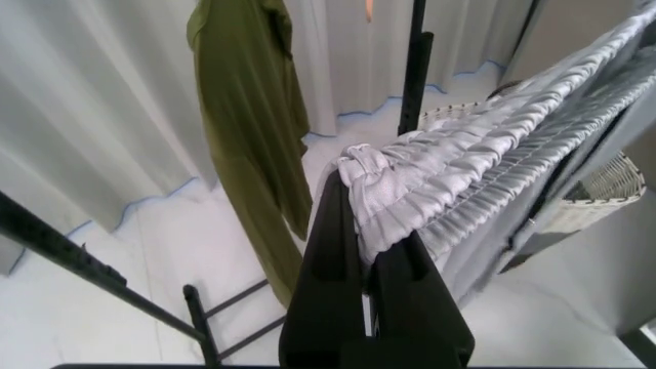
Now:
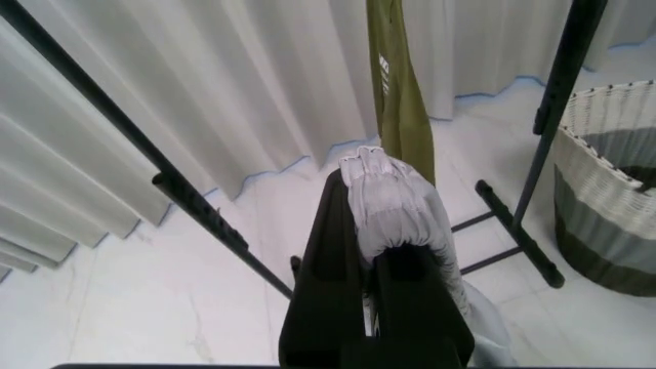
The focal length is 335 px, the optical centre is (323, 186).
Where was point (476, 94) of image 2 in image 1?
[355, 112]
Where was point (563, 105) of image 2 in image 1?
[415, 122]
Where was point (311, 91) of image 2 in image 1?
[194, 111]
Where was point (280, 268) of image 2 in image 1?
[171, 300]
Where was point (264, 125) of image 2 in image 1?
[144, 147]
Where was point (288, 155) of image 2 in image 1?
[175, 177]
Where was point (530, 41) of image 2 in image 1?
[395, 66]
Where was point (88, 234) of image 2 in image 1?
out of view
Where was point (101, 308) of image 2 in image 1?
out of view
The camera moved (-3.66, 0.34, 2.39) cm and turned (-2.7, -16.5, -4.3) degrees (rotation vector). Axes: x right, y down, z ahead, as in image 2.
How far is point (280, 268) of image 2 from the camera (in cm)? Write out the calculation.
Same point in image 1: (171, 300)
Lens distortion: small
With the camera's turn undone = (171, 300) rotated by (2.7, 16.5, 4.3) degrees = (271, 267)
Shift in x = 271 - 280 = -9 px, too small to triangulate
Estimated depth ≈ 120.3 cm
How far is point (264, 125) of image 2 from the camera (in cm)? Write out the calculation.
Same point in image 1: (144, 147)
Lens distortion: small
With the camera's turn undone = (144, 147) rotated by (2.7, 16.5, 4.3) degrees = (257, 127)
Shift in x = 257 - 264 = -7 px, too small to triangulate
Estimated depth ≈ 129.2 cm
